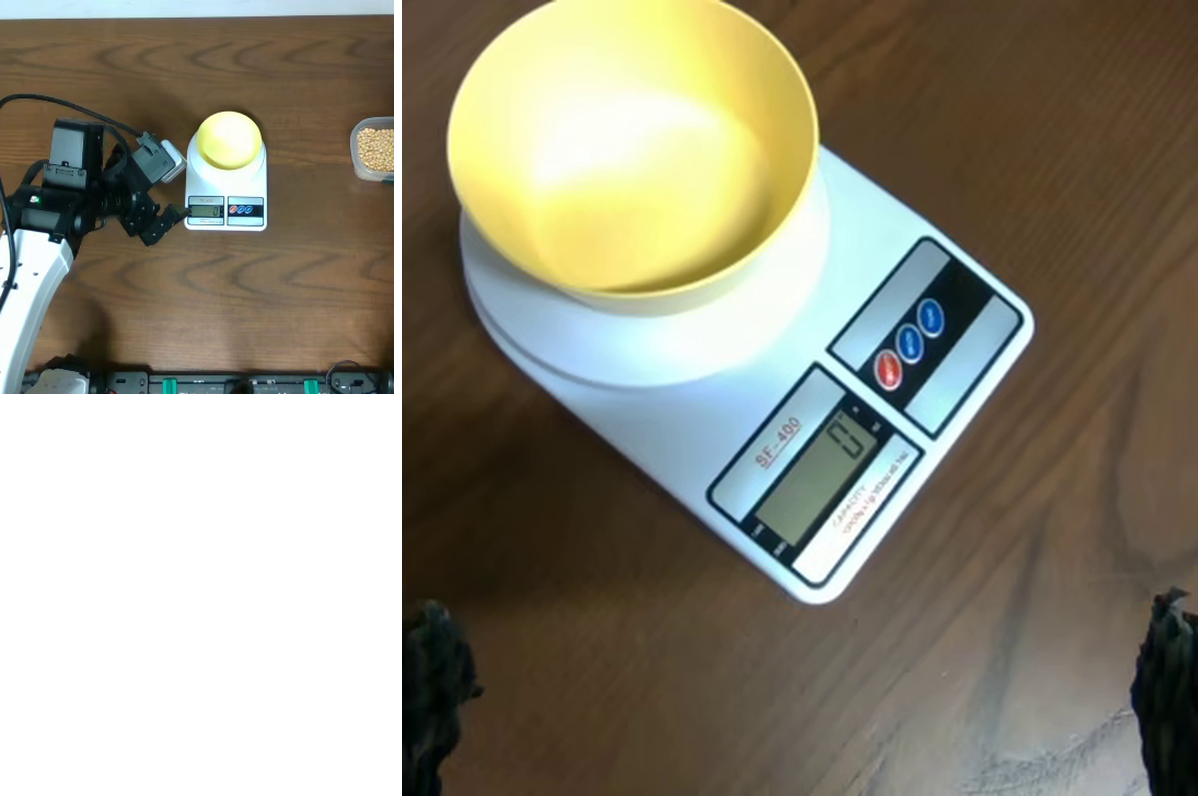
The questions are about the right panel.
Question: Which direction along each gripper axis, and how far, to get the fingertips on the pale-yellow bowl at x=632, y=155?
Answer: I can touch the pale-yellow bowl at x=632, y=155 with my fingertips by moving 69 millimeters left, 34 millimeters up and 223 millimeters forward.

Question: By how much, and which way, is the white scale at x=916, y=333 off to the side of the gripper?
Answer: Seen from the wrist camera, the white scale at x=916, y=333 is offset from the fingertips by 43 millimeters right.

Question: By how much should the gripper move forward to bring its tips level with the white scale at x=916, y=333?
Answer: Along the tool axis, the white scale at x=916, y=333 sits beyond the tool tip by 202 millimeters.

